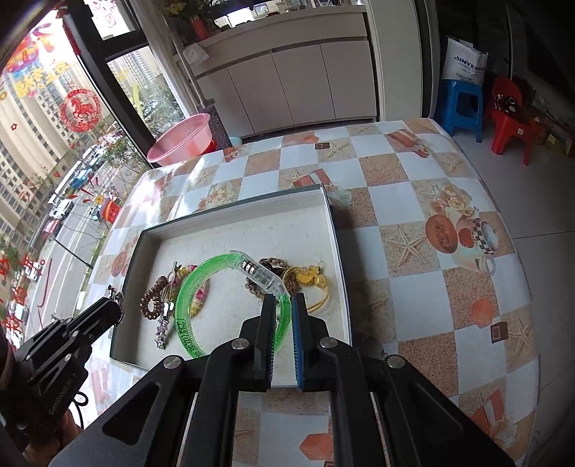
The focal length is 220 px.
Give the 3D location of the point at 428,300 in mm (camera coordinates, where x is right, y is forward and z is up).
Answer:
(145, 178, -54)

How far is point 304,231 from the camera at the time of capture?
26.1 cm

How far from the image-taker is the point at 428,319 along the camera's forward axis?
0.169m

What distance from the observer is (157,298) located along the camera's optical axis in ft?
0.815

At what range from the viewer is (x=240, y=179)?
1.168 feet

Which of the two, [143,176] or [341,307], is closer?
[341,307]

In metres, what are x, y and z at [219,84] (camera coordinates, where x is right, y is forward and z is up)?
(-0.398, 1.092, 1.020)

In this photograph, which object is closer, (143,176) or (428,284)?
(428,284)

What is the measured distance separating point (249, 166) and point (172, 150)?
2.272 ft

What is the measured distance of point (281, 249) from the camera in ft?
0.836

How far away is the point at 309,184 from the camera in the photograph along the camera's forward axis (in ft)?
1.007

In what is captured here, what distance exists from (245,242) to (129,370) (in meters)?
0.252

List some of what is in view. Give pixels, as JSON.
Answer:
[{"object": "green bangle", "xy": [191, 323]}]

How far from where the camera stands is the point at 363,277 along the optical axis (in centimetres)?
21.3

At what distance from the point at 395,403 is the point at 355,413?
1.5 centimetres

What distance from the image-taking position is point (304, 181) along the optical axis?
0.312 m

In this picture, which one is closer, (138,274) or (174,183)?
(138,274)

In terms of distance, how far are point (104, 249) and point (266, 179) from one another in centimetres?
37.6
